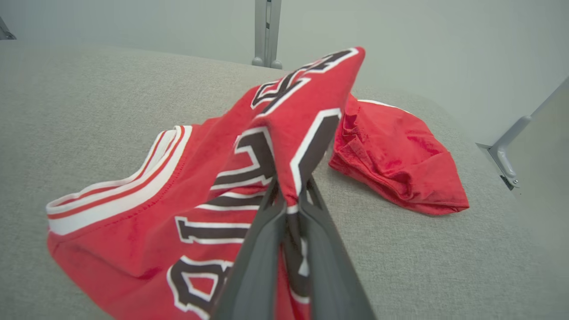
- camera range to the spot at 367,124: 9.2 inches.
- the spot at 101,118 depth estimate: 10.6 inches.
- depth of the spot at 493,46: 25.9 inches.
- nearer to lens (the spot at 527,155 / the spot at 494,208): The spot at 494,208.
